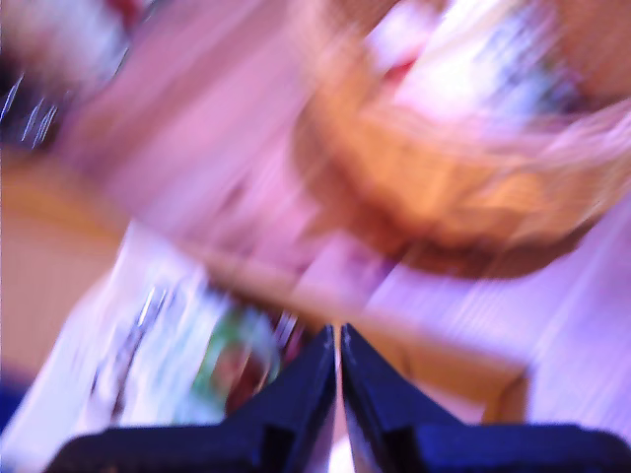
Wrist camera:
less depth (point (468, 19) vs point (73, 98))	point (468, 19)
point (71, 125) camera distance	0.414 m
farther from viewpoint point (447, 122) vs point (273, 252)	point (273, 252)
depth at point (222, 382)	0.233 m
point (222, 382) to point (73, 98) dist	0.326 m
